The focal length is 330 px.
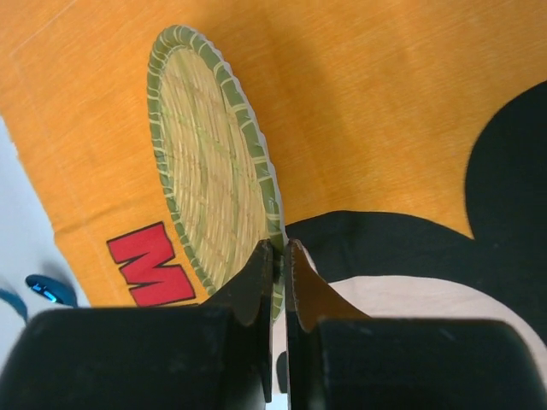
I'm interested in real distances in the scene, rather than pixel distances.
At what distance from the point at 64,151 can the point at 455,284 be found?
34.2 cm

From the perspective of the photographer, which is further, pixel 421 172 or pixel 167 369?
pixel 421 172

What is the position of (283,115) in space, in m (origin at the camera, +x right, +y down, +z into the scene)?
(0.004, -0.060, 0.222)

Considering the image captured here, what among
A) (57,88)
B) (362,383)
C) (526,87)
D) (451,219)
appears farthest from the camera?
(57,88)

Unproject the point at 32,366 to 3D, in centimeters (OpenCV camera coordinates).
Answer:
(-2.3, 1.5, 3.1)

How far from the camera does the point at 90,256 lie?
33.4 centimetres

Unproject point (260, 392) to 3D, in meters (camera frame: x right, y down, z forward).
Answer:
(-0.004, 0.041, 0.072)

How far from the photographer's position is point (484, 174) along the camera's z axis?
191 mm

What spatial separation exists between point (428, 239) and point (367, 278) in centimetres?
5.0

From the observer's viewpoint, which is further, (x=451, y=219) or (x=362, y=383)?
(x=451, y=219)

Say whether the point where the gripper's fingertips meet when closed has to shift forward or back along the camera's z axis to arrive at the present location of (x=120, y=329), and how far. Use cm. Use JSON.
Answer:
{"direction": "back", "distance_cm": 11.6}

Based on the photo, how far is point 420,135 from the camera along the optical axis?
197 millimetres

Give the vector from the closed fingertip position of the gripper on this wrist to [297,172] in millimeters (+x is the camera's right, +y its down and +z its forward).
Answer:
(12, -41, 80)

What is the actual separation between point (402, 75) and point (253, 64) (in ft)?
0.309

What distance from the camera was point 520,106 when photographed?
176 mm

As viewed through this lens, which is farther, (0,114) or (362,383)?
(0,114)

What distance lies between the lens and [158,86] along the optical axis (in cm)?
22.5

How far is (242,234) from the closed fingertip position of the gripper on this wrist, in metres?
0.041

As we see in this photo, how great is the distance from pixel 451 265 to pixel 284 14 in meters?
0.190

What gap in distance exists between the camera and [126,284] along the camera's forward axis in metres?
0.326

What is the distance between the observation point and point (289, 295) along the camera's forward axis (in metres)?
0.086

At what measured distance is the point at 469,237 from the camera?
0.668 feet

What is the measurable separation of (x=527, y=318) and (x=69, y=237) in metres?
0.392

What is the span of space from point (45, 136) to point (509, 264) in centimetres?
39.0

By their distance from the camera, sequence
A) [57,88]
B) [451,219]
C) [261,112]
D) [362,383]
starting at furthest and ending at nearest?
[57,88] → [261,112] → [451,219] → [362,383]

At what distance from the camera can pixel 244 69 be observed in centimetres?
22.2

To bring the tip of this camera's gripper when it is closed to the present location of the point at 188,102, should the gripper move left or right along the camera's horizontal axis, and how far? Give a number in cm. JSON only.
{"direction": "left", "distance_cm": 5.6}
